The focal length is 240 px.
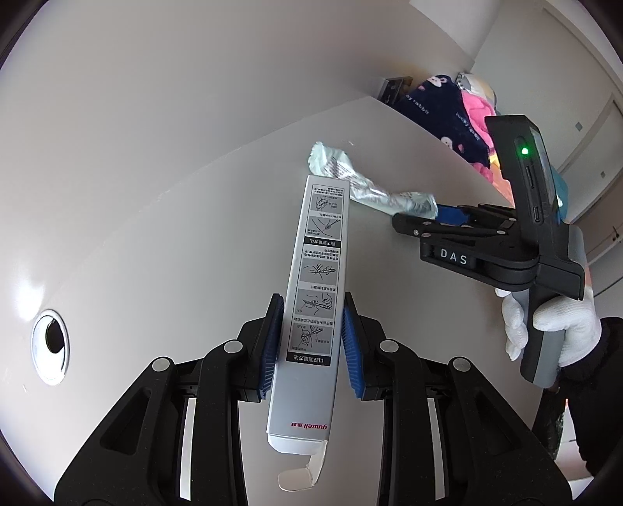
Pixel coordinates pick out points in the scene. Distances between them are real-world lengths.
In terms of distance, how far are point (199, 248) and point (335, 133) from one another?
0.727 ft

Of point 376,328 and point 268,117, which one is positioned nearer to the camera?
point 376,328

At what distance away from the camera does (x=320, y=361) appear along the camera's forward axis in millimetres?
92

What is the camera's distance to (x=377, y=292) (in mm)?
186

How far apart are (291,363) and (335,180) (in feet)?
0.336

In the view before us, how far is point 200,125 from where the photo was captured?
0.172 metres

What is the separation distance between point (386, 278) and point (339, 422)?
0.394 feet

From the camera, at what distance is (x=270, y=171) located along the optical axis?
22.6 centimetres

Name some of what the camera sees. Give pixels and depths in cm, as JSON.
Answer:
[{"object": "wrapper", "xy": [370, 191], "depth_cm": 20.9}, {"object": "white table", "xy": [156, 253], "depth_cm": 15.9}, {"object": "long silver box", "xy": [319, 273], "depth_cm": 11.1}]

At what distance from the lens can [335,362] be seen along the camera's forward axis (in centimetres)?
9.2

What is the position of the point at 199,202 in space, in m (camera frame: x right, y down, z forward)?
(-0.099, -0.039, 0.190)

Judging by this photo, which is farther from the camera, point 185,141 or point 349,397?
point 185,141

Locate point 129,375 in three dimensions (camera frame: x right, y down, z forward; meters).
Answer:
(-0.125, 0.087, 0.111)

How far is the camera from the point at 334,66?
24.7cm

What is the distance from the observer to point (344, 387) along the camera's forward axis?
0.472 ft

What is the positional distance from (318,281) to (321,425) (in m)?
0.064

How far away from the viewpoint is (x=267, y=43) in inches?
6.00

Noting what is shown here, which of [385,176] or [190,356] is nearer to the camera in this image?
[190,356]
